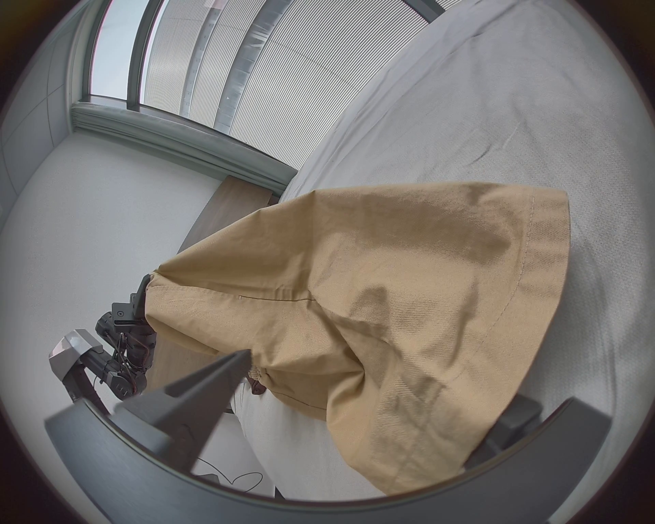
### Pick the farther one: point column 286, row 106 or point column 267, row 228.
I'd go with point column 286, row 106.

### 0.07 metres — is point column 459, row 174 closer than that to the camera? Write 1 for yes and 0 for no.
0

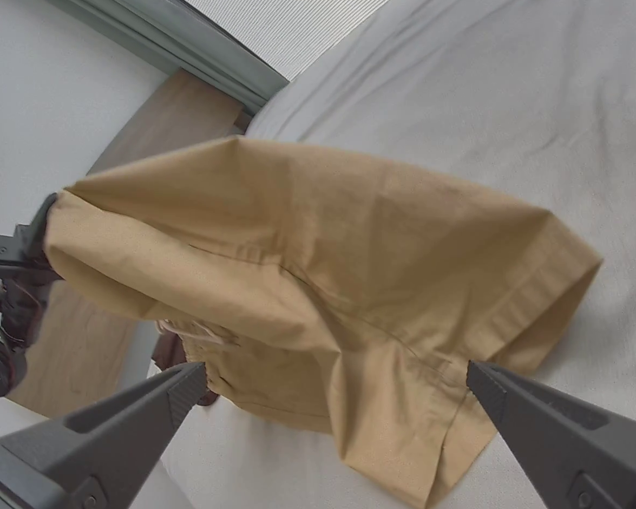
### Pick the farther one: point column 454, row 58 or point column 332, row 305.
I'd go with point column 454, row 58.

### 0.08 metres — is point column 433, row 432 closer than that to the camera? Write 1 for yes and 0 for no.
0

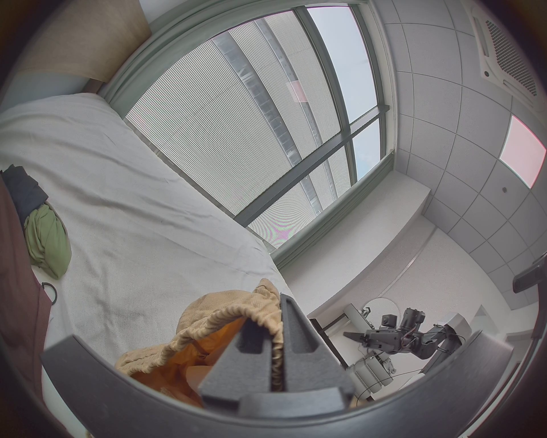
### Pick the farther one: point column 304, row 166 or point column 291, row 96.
I'd go with point column 304, row 166.

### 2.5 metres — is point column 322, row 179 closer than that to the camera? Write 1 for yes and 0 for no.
1

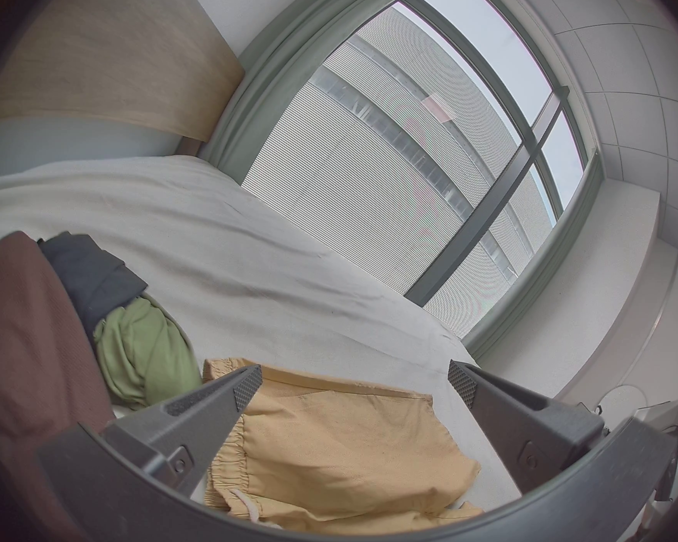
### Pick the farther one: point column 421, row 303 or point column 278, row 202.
I'd go with point column 421, row 303.

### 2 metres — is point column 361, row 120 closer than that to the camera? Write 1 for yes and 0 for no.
1

